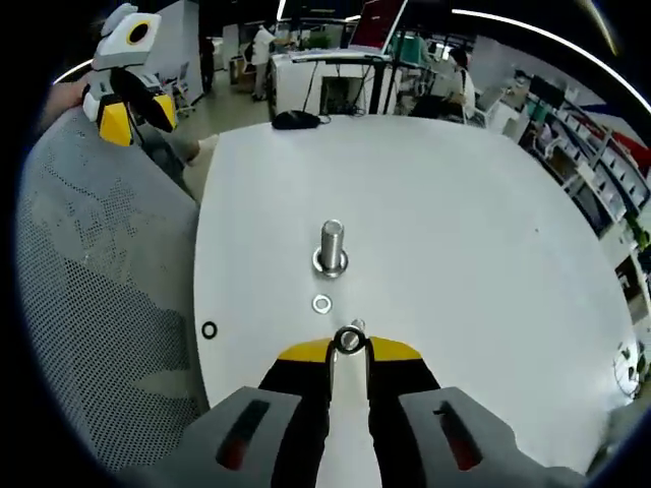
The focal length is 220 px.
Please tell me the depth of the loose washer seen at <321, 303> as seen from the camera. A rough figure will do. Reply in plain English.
It's roughly 8 inches from the lens.

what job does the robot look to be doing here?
It looks like it's handling small rings and bolts, probably picking up a ring to fit onto a bolt.

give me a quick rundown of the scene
A gripper with yellow fingertips is working over a white table with a bolt standing on its head, a silver washer and a black ring. A second gripper with yellow tips is visible at the upper left, next to a grey mesh chair back. Behind the table is a busy workspace with desks, shelves and a few people.

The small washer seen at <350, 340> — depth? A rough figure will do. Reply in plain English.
5 inches or so.

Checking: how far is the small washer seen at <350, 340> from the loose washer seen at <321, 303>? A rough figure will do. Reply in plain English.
They're about 3 inches apart.

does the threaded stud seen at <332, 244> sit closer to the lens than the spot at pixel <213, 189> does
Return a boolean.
true

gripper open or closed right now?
The gripper is nearly closed, with its yellow-tipped fingers brought together around a small dark ring.

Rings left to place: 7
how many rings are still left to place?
There are 7 rings left to place.

